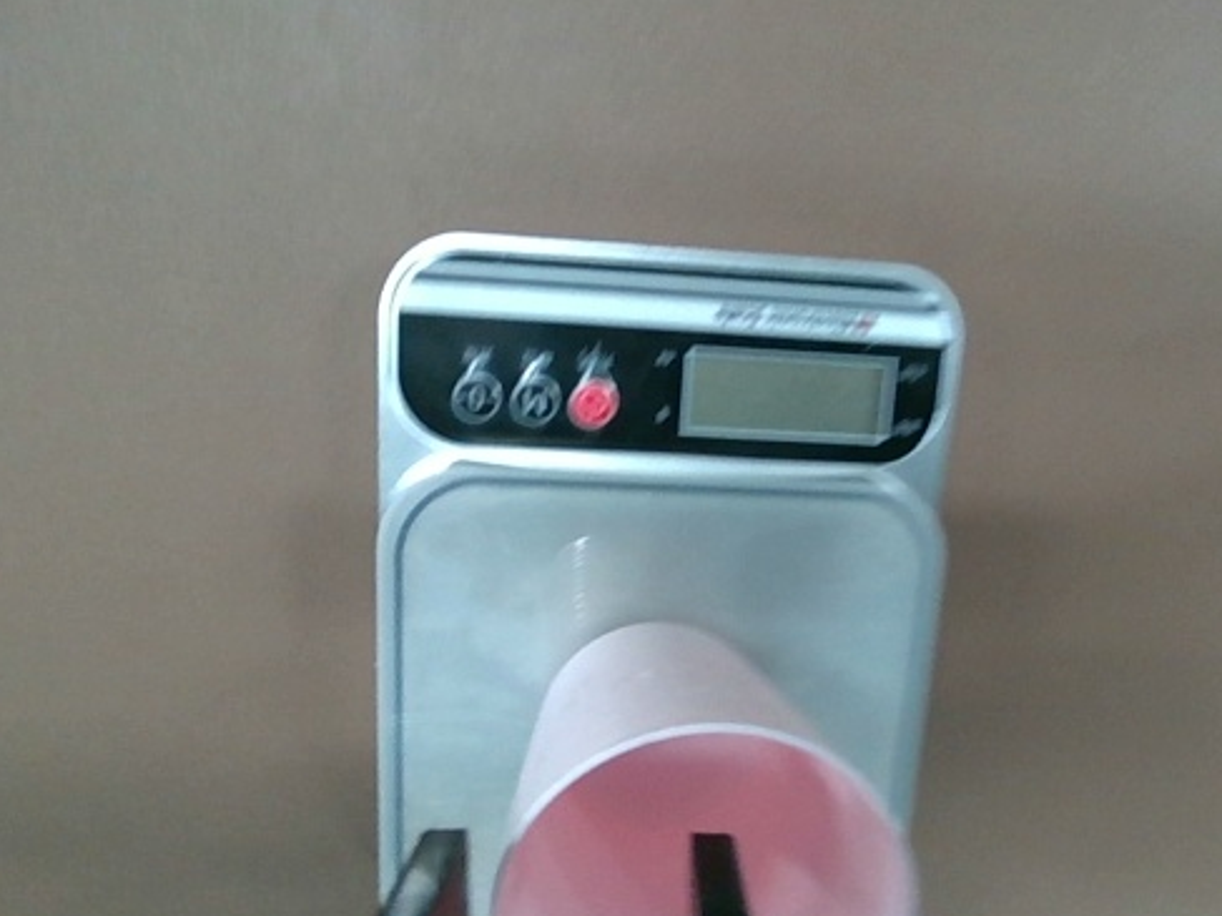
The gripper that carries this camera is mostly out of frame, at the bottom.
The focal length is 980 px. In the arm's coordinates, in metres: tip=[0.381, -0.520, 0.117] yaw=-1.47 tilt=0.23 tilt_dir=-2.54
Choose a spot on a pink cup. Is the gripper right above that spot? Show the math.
Pink cup: at (618, 899)
Going straight down, the gripper lands at: (559, 698)
Offset right in the image: about 0.010 m
Offset up in the image: about -0.032 m
Image right, in the arm's axes = (cos(yaw), sin(yaw)) = (cos(-1.47), sin(-1.47)) = (0.101, -0.995)
Image up, in the arm's axes = (-sin(yaw), cos(yaw)) = (0.995, 0.101)
Move = offset right * image right + offset up * image up = 0.010 * (0.101, -0.995) + (-0.032) * (0.995, 0.101) = (-0.031, -0.013) m
Goal = tip + move = (0.381, -0.520) + (-0.031, -0.013) = (0.350, -0.533) m
Length of the move = sqrt((-0.031)^2 + (-0.013)^2) = 0.034 m
Lined up (within 0.02 m)? 0.034 >= 0.02, so no
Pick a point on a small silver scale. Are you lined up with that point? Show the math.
Small silver scale: at (666, 390)
Going straight down, the gripper lands at: (559, 698)
Offset right in the image: about 0.031 m
Offset up in the image: about 0.068 m
Image right, in the arm's axes = (cos(yaw), sin(yaw)) = (cos(-1.47), sin(-1.47)) = (0.101, -0.995)
Image up, in the arm's axes = (-sin(yaw), cos(yaw)) = (0.995, 0.101)
Move = offset right * image right + offset up * image up = 0.031 * (0.101, -0.995) + 0.068 * (0.995, 0.101) = (0.071, -0.024) m
Goal = tip + move = (0.381, -0.520) + (0.071, -0.024) = (0.452, -0.544) m
Length of the move = sqrt(0.071^2 + (-0.024)^2) = 0.075 m
Lined up (within 0.02 m)? 0.075 >= 0.02, so no
